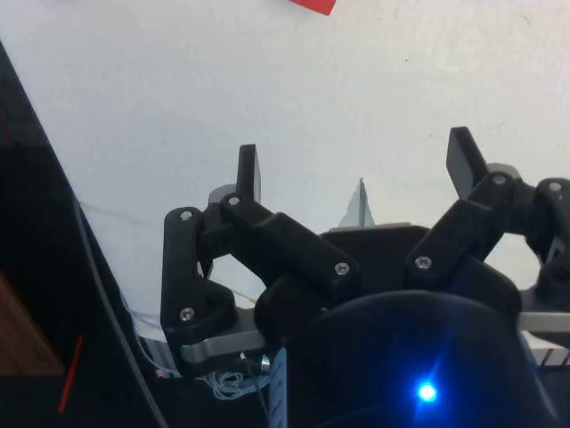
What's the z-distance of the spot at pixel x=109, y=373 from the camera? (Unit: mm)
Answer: 1373 mm
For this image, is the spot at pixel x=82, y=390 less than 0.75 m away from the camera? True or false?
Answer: false
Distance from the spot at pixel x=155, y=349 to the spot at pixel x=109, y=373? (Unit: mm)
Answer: 368 mm
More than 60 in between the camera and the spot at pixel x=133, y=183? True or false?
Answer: false
